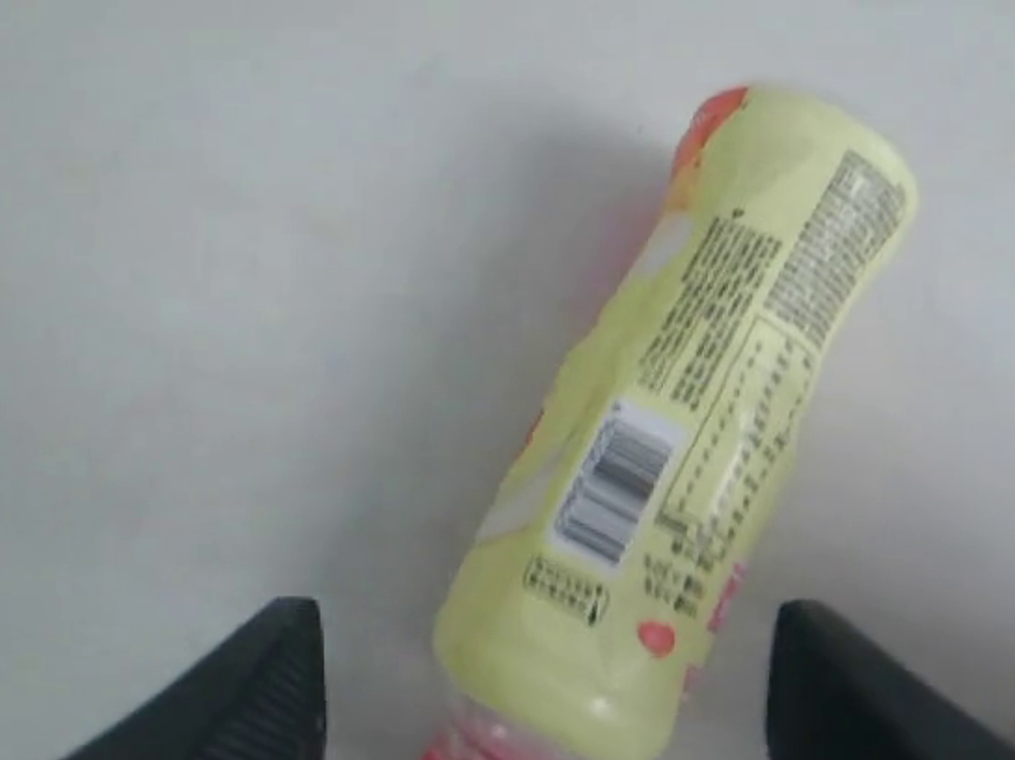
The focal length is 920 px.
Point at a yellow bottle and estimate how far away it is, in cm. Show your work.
Position in the image: (598, 576)
Endpoints: (529, 437), (754, 541)
Apparent size = √((754 - 529)² + (541 - 437)²) = 248 px
Physical size ≈ 6.2 cm
Distance = focal length × physical size / apparent size = 920 × 6.2 / 248 = 23.0 cm
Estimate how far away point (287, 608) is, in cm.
11.2
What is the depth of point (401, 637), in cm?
26.9
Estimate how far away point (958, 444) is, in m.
0.267
